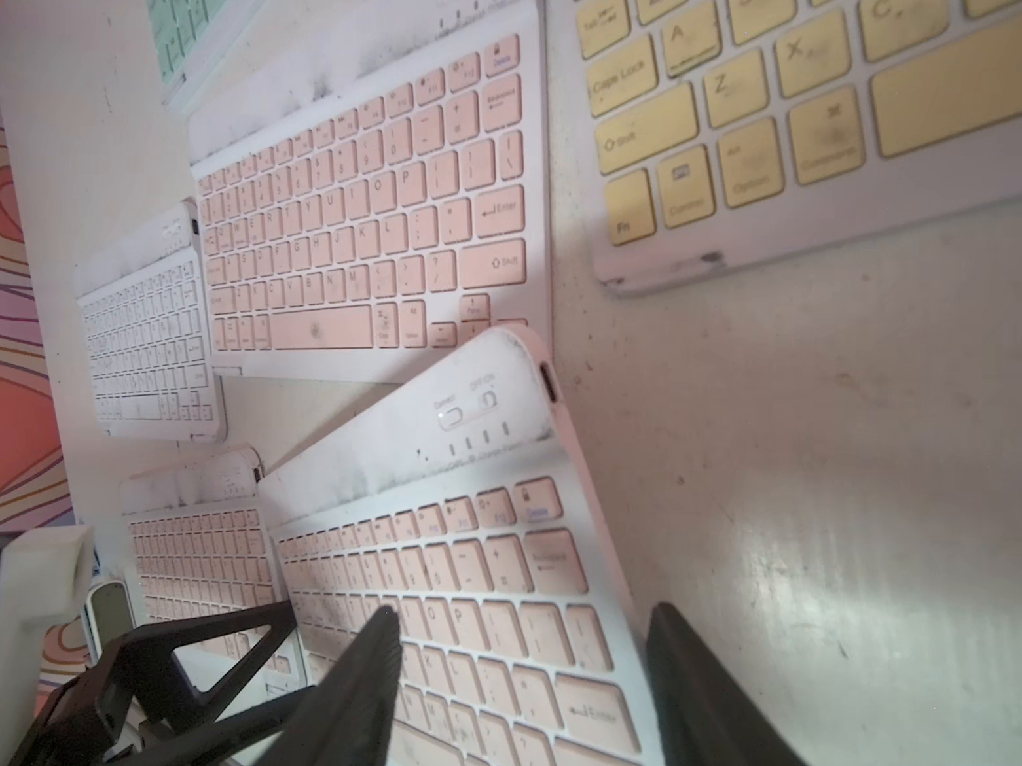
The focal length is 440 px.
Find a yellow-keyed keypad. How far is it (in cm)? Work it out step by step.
Pixel: (736, 90)
Edge pixels: (725, 62), (747, 115)
Size in pixels = √((747 - 725)² + (115 - 62)²) = 57 px
Actual size ≈ 1.6 cm
Distance = focal length × actual size / size in pixels = 440 × 1.6 / 57 = 12.4 cm
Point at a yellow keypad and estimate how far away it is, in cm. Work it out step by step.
Pixel: (814, 55)
Edge pixels: (800, 25), (825, 83)
Size in pixels = √((825 - 800)² + (83 - 25)²) = 63 px
Actual size ≈ 1.6 cm
Distance = focal length × actual size / size in pixels = 440 × 1.6 / 63 = 11.2 cm
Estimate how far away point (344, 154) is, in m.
0.21
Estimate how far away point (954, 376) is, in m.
0.11
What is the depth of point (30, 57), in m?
0.45
